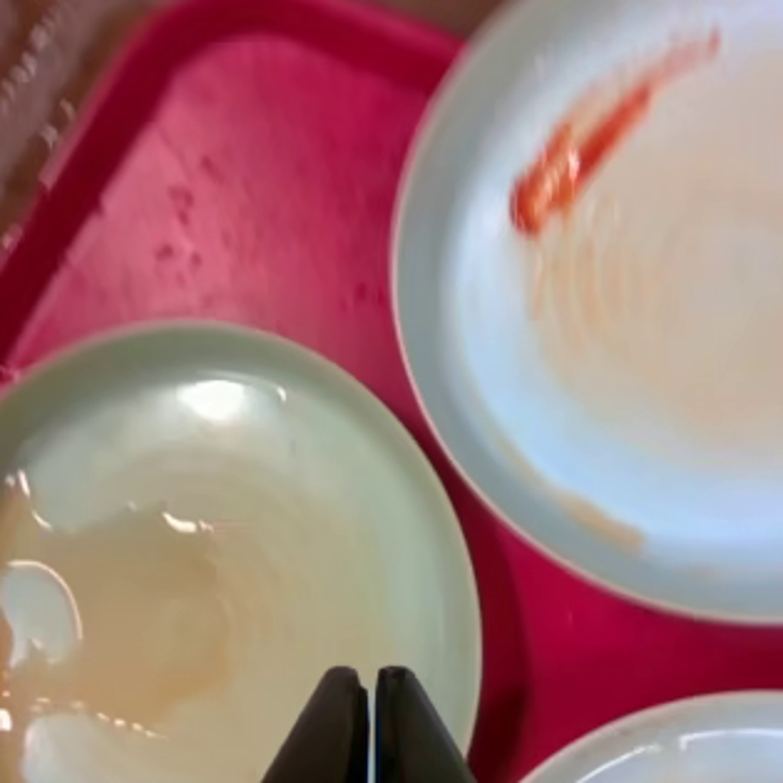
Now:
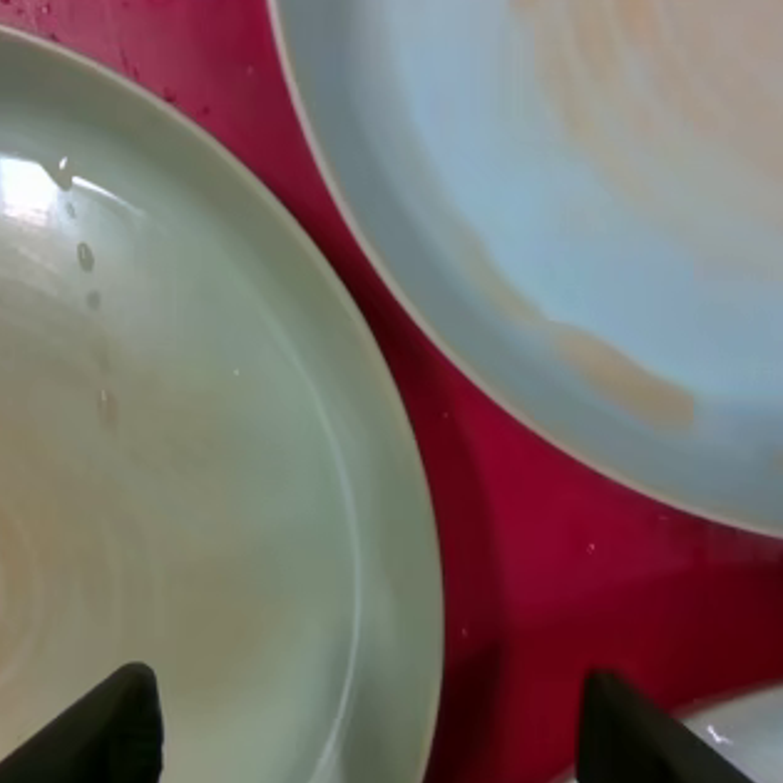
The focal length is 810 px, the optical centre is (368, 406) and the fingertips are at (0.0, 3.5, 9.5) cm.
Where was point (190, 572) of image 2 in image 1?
[340, 626]
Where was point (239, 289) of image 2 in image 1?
[376, 467]
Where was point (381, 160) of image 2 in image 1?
[455, 399]
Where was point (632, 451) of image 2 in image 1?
[598, 563]
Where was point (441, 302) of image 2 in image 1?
[485, 475]
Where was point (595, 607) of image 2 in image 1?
[584, 664]
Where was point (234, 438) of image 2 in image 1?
[370, 549]
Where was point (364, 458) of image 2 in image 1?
[438, 560]
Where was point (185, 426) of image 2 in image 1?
[343, 542]
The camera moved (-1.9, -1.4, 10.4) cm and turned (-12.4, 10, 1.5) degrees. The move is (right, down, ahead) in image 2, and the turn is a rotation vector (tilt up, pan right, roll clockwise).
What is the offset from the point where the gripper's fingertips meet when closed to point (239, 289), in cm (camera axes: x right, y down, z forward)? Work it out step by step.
Match in image 1: (376, 467)
Lens distortion: small
Corrected for the turn = (376, 467) rotated by (12.4, -10, -1.5) degrees = (232, 292)
Parallax in x = 232 - 239 = -7 px, too small to triangulate
Depth by eye ≈ 13.7 cm
Right of the camera = (x - centre x) * depth / focal length = (239 - 368) * 13.7 / 810 = -2.2 cm
Down from the camera = (y - centre y) * depth / focal length = (289 - 406) * 13.7 / 810 = -2.0 cm
Offset = (right, down, depth) - fingertips = (-2.2, -2.0, 13.7) - (0.0, 3.5, 9.5) = (-2.2, -5.5, 4.2) cm
Would closing now pinch that exact spot? no
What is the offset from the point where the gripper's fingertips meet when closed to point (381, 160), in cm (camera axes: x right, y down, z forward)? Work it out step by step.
Match in image 1: (455, 399)
Lens distortion: small
Corrected for the turn = (455, 399) rotated by (12.4, -10, -1.5) degrees = (311, 220)
Parallax in x = 311 - 381 = -70 px
Pixels from centre = 311 - 368 = -57 px
Depth = (focal length * move right - pixels from centre * move ahead) / parallax = (810 * (-1.9) - (-57) * 10.4) / (-70) = (-1539 - (-592.8)) / (-70) = -946.2 / (-70) = 13.5 cm
Right of the camera = (x - centre x) * depth / focal length = (381 - 368) * 13.5 / 810 = 0.2 cm
Down from the camera = (y - centre y) * depth / focal length = (160 - 406) * 13.5 / 810 = -4.1 cm
Offset = (right, down, depth) - fingertips = (0.2, -4.1, 13.5) - (0.0, 3.5, 9.5) = (0.2, -7.6, 4.0) cm
Would closing now pinch that exact spot? no
